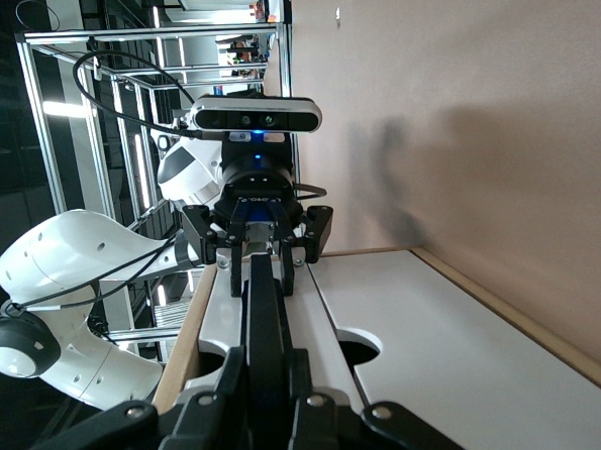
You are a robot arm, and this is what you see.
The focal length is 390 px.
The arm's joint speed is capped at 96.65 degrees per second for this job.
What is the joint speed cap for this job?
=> The joint speed is capped at 96.65 degrees per second.
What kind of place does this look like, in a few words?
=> A robotics lab or workshop
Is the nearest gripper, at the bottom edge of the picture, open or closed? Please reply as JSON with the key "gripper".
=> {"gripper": "closed"}
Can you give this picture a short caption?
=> Two robot grippers face to face
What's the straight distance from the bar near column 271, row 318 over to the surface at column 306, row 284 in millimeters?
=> Roughly 101 mm
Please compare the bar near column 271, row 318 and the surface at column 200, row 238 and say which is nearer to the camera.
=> The bar near column 271, row 318
